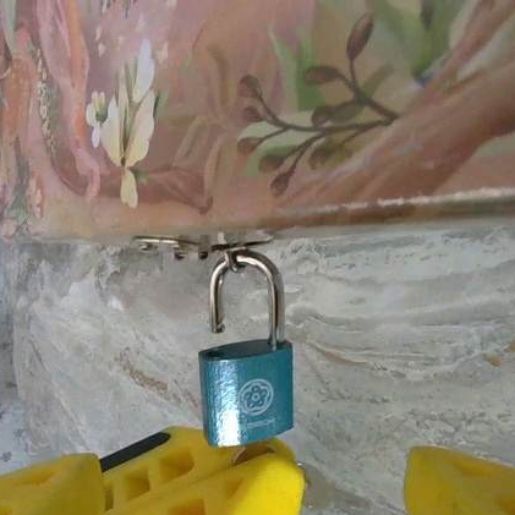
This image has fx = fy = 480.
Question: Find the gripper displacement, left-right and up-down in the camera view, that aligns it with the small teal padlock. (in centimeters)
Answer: left by 0.1 cm; up by 0.3 cm

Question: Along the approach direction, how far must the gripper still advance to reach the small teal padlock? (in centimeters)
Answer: about 3.0 cm

